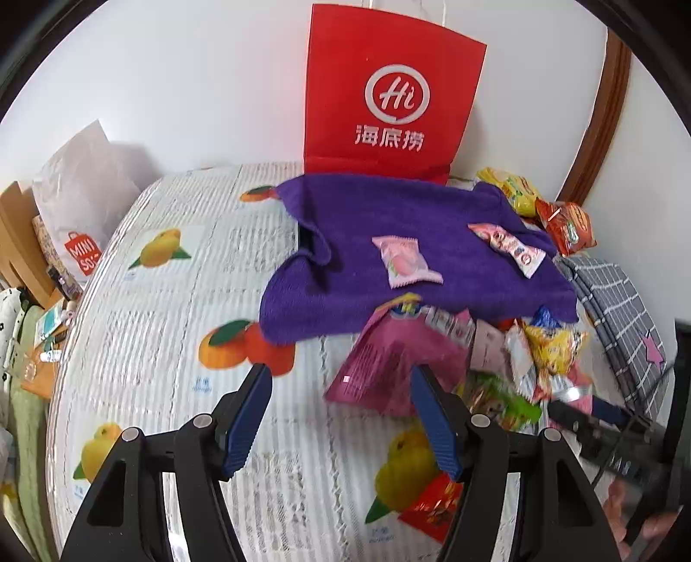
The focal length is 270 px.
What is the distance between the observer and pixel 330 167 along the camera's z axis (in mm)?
339

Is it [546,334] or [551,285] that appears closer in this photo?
[546,334]

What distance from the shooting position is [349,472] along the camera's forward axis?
0.15 meters

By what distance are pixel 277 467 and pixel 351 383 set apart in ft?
0.27

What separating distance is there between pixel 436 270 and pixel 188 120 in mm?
460

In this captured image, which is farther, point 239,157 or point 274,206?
point 239,157

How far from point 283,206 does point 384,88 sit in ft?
0.67

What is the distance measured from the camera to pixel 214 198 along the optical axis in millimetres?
333

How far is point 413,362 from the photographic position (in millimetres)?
159

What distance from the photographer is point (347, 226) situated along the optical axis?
0.30m

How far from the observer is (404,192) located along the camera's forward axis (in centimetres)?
34.2

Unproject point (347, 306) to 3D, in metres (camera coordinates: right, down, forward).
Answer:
(0.004, 0.005, 0.200)

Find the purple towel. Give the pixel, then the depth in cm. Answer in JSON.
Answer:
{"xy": [410, 241], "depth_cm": 28.7}

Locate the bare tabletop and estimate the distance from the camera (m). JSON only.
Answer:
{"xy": [172, 302], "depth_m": 0.220}

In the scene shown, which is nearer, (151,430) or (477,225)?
(151,430)

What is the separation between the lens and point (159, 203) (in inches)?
12.57

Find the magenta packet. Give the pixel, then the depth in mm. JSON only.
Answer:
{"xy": [388, 359], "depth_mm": 158}

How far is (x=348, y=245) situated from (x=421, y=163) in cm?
18.6

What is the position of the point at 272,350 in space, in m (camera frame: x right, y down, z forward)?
(-0.055, 0.041, 0.206)

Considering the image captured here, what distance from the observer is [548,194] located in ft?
1.71
